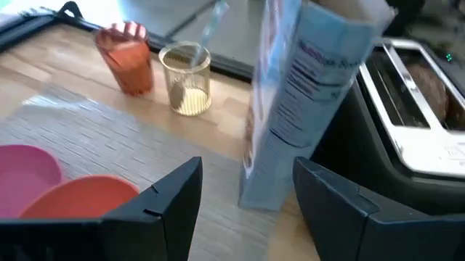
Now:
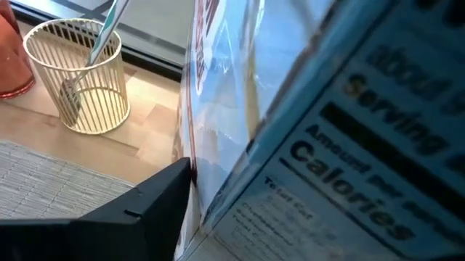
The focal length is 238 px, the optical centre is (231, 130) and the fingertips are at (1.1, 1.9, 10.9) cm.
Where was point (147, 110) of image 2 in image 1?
[222, 100]
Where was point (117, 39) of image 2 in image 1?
[207, 53]
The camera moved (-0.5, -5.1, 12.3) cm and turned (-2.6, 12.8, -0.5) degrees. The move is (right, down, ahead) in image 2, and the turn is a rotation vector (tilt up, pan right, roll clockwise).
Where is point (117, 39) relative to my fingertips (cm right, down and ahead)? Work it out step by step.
In image 1: (207, 53)
Lens distortion: small
Corrected for the turn = (207, 53) rotated by (2.6, -12.8, 0.5) degrees = (151, 36)
Disparity in x = 151 − 117 = 34 px
Pixels from centre = 151 − 231 = -80 px
Depth = (focal length × move right − pixels from centre × move ahead) / disparity = (238 × (-0.5) − (-80) × 12.3) / 34 = (-119 − (-984)) / 34 = 865 / 34 = 25.4 cm
Right of the camera ≈ -12.3 cm
Down from the camera ≈ -9.9 cm
From the fingertips = (right, down, depth) − fingertips = (-12.3, -9.9, 25.4) − (1.1, 1.9, 10.9) = (-13.4, -11.8, 14.5) cm
Between the fingers? no
